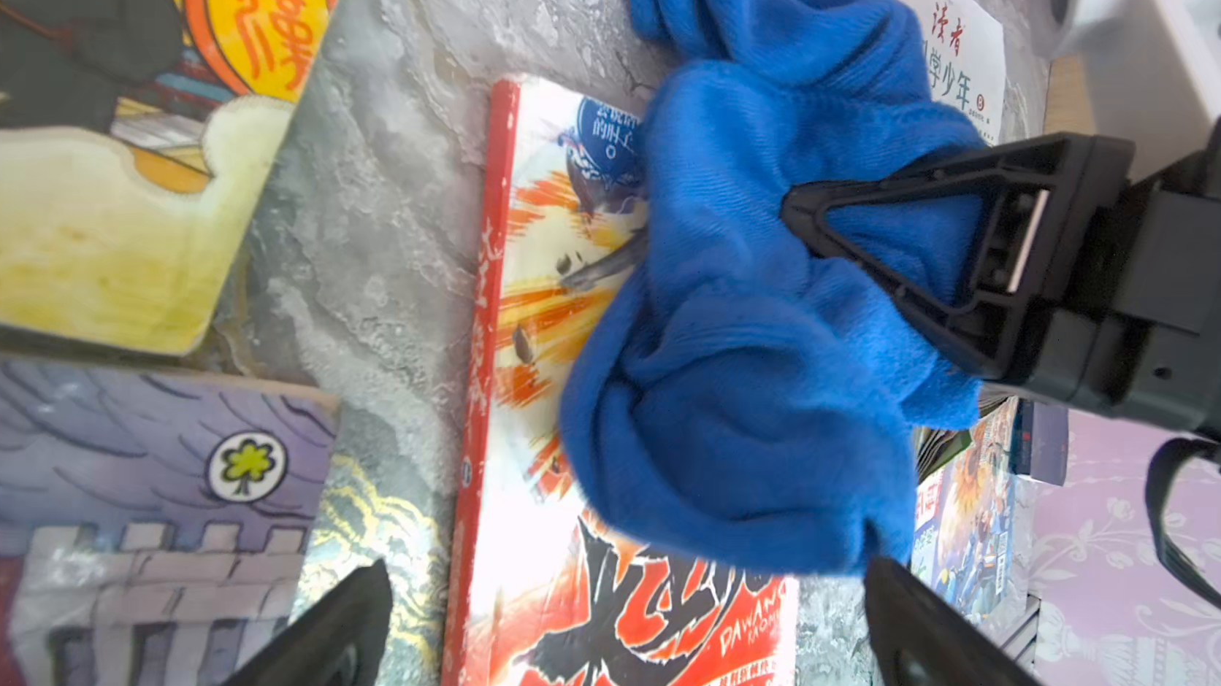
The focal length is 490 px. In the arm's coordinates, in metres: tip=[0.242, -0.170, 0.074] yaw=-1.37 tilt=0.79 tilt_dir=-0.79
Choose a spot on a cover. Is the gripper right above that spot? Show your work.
Cover: at (129, 492)
Where the gripper would land: (514, 498)
Offset right in the picture ~ -0.072 m
Offset up in the picture ~ 0.020 m
Picture right, in the arm's axes = (cos(yaw), sin(yaw)) = (cos(-1.37), sin(-1.37)) = (0.199, -0.980)
Picture up, in the arm's axes = (-sin(yaw), cos(yaw)) = (0.980, 0.199)
Move = offset right * picture right + offset up * picture up = -0.072 * (0.199, -0.980) + 0.020 * (0.980, 0.199) = (0.005, 0.075) m
New position = tip + move = (0.242, -0.170) + (0.005, 0.075) = (0.247, -0.095) m
Distance to move = sqrt(0.005**2 + 0.075**2) = 0.075 m
Lined up (within 0.02 m)? 0.075 >= 0.02, so no
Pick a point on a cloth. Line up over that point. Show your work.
Cloth: at (708, 379)
Where the gripper would land: (514, 498)
Offset right in the picture ~ 0.040 m
Offset up in the picture ~ 0.030 m
Picture right, in the arm's axes = (cos(yaw), sin(yaw)) = (cos(-1.37), sin(-1.37)) = (0.199, -0.980)
Picture up, in the arm's axes = (-sin(yaw), cos(yaw)) = (0.980, 0.199)
Move = offset right * picture right + offset up * picture up = 0.040 * (0.199, -0.980) + 0.030 * (0.980, 0.199) = (0.037, -0.033) m
New position = tip + move = (0.242, -0.170) + (0.037, -0.033) = (0.279, -0.203) m
Distance to move = sqrt(0.037**2 + (-0.033)**2) = 0.050 m
Lined up already (within 0.02 m)? 0.050 >= 0.02, so no
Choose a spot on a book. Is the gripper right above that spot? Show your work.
Book: at (615, 644)
Where the gripper would land: (514, 498)
Offset right in the picture ~ 0.036 m
Offset up in the picture ~ -0.057 m
Picture right, in the arm's axes = (cos(yaw), sin(yaw)) = (cos(-1.37), sin(-1.37)) = (0.199, -0.980)
Picture up, in the arm's axes = (-sin(yaw), cos(yaw)) = (0.980, 0.199)
Move = offset right * picture right + offset up * picture up = 0.036 * (0.199, -0.980) + (-0.057) * (0.980, 0.199) = (-0.049, -0.047) m
New position = tip + move = (0.242, -0.170) + (-0.049, -0.047) = (0.193, -0.217) m
Distance to move = sqrt((-0.049)**2 + (-0.047)**2) = 0.068 m
Lined up (within 0.02 m)? 0.068 >= 0.02, so no
